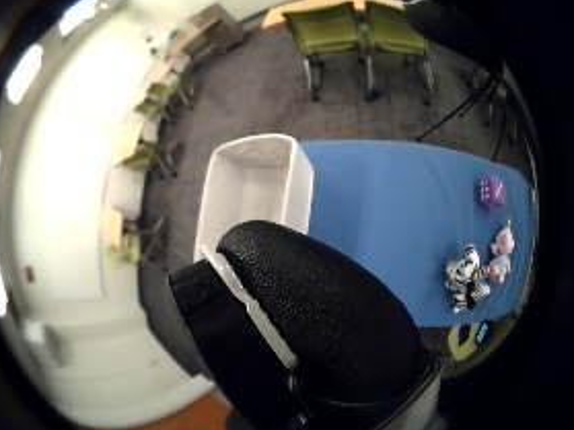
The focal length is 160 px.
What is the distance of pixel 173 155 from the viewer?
1866 millimetres

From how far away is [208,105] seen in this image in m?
1.73

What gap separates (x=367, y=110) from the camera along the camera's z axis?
1.12 meters

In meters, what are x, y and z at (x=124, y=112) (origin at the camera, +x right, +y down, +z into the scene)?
(-2.652, -1.744, 1.381)

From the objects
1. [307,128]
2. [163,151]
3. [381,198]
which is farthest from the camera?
[163,151]

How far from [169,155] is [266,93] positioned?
1640 millimetres

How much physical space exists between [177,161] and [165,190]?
1.571 feet

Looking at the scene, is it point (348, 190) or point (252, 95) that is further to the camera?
point (252, 95)

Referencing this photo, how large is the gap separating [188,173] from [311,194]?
1.88 metres

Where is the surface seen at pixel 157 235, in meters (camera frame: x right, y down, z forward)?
(-1.770, 0.356, 1.752)

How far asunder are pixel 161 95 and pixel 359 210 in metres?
3.25

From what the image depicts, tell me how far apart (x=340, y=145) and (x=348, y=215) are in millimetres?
194

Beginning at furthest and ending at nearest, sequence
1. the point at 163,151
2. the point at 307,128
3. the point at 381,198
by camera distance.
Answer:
the point at 163,151 → the point at 307,128 → the point at 381,198

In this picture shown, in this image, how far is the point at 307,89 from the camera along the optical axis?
1291mm

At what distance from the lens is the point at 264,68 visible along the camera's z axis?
148.4cm

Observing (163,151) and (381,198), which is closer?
(381,198)

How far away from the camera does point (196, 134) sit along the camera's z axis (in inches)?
68.57

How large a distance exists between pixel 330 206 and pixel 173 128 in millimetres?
2873

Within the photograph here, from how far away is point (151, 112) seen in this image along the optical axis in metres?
1.73

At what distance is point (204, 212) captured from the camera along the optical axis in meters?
0.38

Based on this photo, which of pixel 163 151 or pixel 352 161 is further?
pixel 163 151

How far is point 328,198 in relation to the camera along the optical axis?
43.9 centimetres

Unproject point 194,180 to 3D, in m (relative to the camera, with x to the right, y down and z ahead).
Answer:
(-1.095, -0.412, 1.661)
